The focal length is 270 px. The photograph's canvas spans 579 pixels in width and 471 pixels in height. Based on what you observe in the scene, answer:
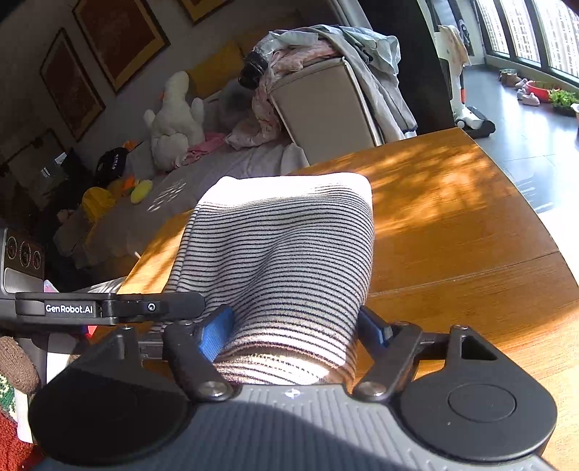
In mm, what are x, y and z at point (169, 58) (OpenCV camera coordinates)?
(-815, -1239, 1328)

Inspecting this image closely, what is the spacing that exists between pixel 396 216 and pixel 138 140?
7.181 feet

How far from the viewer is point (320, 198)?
20.1 centimetres

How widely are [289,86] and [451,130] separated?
1.635 ft

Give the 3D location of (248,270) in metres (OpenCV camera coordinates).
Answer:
(-0.030, 0.016, 0.178)

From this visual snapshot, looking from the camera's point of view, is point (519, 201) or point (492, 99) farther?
point (492, 99)

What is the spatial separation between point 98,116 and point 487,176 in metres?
2.66

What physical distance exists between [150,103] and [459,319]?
211.7cm

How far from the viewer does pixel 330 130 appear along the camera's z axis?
713 mm

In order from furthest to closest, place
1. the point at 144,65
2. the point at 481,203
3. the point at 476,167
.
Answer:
the point at 144,65
the point at 476,167
the point at 481,203

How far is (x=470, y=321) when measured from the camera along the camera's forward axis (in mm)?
139

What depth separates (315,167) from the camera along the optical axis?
0.40m

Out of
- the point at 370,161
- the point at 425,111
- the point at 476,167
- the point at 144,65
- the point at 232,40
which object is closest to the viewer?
the point at 476,167

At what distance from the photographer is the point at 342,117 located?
2.232 ft

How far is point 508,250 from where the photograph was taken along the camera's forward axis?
6.18 inches

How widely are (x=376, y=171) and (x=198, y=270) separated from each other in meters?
0.24

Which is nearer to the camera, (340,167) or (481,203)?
(481,203)

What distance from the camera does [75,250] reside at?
1.66 metres

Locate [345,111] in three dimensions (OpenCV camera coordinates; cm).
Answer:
(14.5, -36.9, 66.7)

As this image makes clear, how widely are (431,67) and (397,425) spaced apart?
1324mm

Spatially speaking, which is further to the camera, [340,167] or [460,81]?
[460,81]

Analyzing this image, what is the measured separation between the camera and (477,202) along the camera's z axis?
0.20m

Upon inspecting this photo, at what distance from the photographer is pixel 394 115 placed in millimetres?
867
